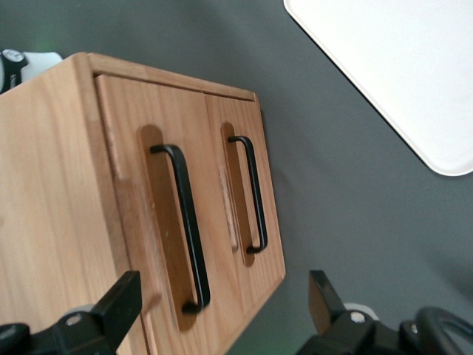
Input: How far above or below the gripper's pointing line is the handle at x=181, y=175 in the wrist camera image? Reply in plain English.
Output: Viewed through the wrist-mounted camera, the handle at x=181, y=175 is displaced vertically from the gripper's boresight by 4.1 centimeters up.
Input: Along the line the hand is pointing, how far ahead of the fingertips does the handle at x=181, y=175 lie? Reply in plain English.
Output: The handle at x=181, y=175 lies ahead of the gripper tips, along the gripper axis, by 11.7 centimeters.
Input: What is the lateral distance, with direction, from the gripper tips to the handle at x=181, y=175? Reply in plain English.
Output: Measured sideways from the fingers, the position of the handle at x=181, y=175 is 4.5 centimeters left.
